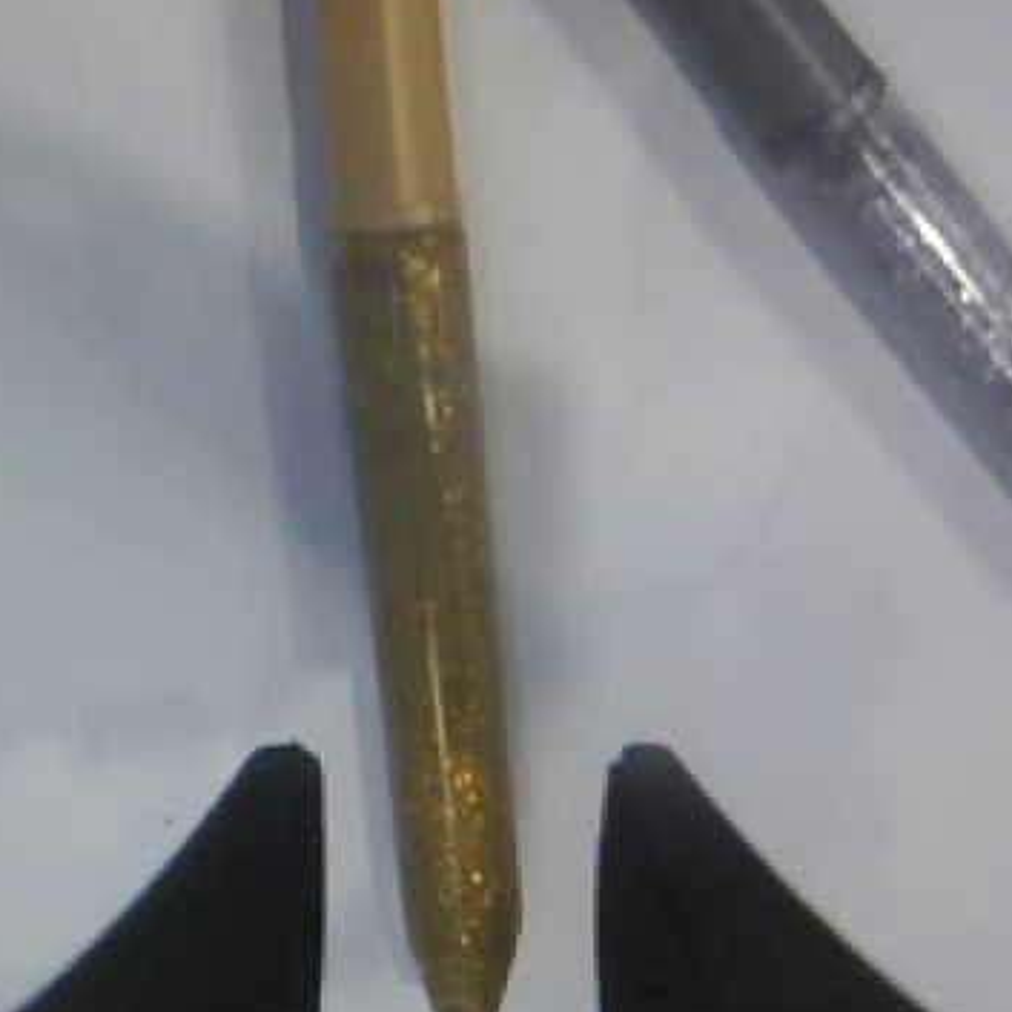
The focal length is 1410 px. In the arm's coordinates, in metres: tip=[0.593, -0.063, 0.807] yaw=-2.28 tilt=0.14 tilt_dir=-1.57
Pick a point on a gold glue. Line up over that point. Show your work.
Gold glue: at (417, 468)
Going straight down, the gripper lands at: (429, 677)
Offset right in the image ≈ -0.001 m
Offset up in the image ≈ 0.024 m
Image right, in the arm's axes = (cos(yaw), sin(yaw)) = (cos(-2.28), sin(-2.28)) = (-0.651, -0.759)
Image up, in the arm's axes = (-sin(yaw), cos(yaw)) = (0.759, -0.651)
Move = offset right · image right + offset up · image up = -0.001 · (-0.651, -0.759) + 0.024 · (0.759, -0.651) = (0.019, -0.015) m
New position = tip + move = (0.593, -0.063) + (0.019, -0.015) = (0.612, -0.078) m
Length of the move = √(0.019² + (-0.015)²) = 0.024 m
Lined up before moving (within 0.02 m)? 0.024 ≥ 0.02, so no
